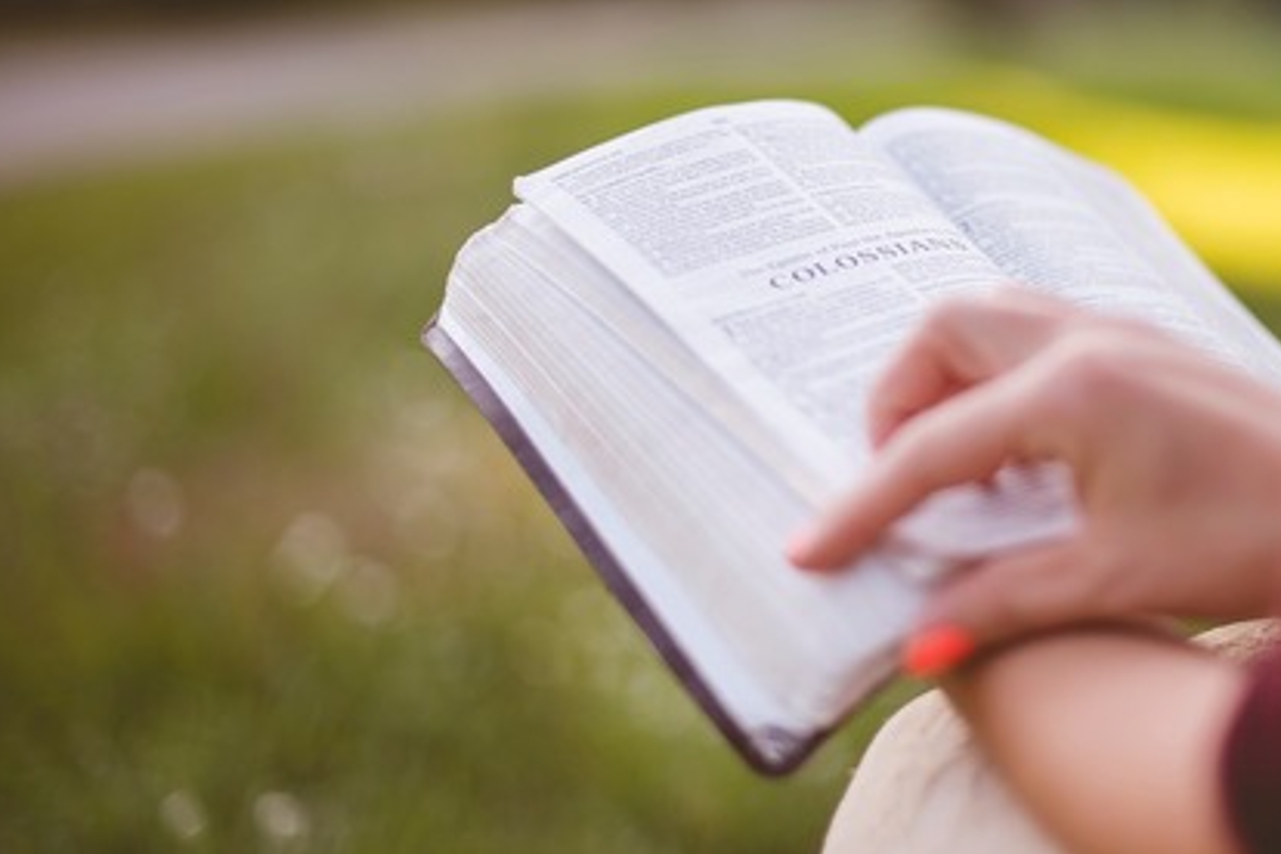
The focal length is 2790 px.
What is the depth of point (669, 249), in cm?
75.4
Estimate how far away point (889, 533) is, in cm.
65.8
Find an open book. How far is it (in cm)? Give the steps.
Pixel: (772, 363)
Edges: (543, 487), (1137, 196)
Size in pixels = sqrt((1137 - 543)^2 + (487 - 196)^2) = 661 px
Physical size ≈ 17.5 cm
Depth = focal length * physical size / size in pixels = 2790 * 17.5 / 661 = 73.9 cm
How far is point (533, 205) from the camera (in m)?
0.77
